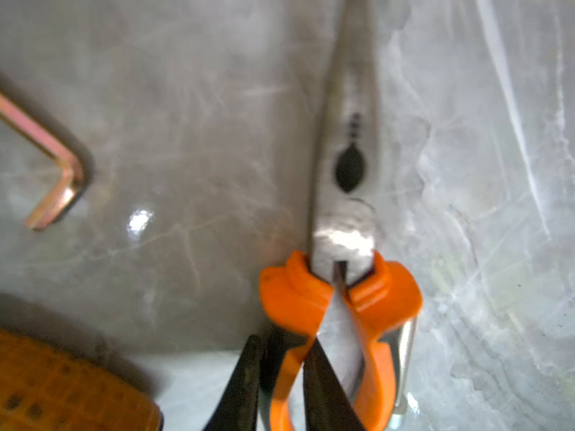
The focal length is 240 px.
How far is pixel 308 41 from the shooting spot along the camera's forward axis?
68 millimetres

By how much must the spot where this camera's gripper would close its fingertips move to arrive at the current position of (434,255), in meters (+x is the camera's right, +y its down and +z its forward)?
(0.066, -0.034, 0.011)

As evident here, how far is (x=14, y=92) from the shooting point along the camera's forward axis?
0.058m

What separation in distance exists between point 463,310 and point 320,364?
0.286ft

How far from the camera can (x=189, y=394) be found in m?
0.103

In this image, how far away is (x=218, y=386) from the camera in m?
0.105

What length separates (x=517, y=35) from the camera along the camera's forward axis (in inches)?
3.14

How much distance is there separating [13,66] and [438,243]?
145 mm

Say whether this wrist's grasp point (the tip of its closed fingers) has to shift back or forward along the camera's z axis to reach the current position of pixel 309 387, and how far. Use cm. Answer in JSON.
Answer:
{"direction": "back", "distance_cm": 2.4}

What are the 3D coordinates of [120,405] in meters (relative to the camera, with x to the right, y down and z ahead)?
(-0.055, 0.059, 0.079)

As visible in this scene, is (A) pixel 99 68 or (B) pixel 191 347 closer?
(A) pixel 99 68

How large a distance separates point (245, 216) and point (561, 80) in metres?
0.121

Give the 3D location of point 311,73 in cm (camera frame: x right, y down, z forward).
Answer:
(0.7, -3.9, 7.1)

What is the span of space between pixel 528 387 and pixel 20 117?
0.273 metres

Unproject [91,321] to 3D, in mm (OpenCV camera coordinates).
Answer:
(-69, 35, 83)

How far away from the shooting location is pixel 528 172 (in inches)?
3.94

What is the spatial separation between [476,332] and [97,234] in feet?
0.573

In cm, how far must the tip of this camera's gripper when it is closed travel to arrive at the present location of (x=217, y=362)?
2.7

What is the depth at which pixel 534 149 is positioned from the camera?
0.317 ft

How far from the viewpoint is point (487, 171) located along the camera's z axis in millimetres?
96

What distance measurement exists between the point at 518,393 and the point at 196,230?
0.221m

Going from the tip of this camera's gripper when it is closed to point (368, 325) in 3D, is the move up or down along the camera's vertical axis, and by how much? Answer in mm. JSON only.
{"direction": "up", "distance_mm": 19}

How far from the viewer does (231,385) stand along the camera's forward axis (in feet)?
0.224

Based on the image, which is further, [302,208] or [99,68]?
[302,208]
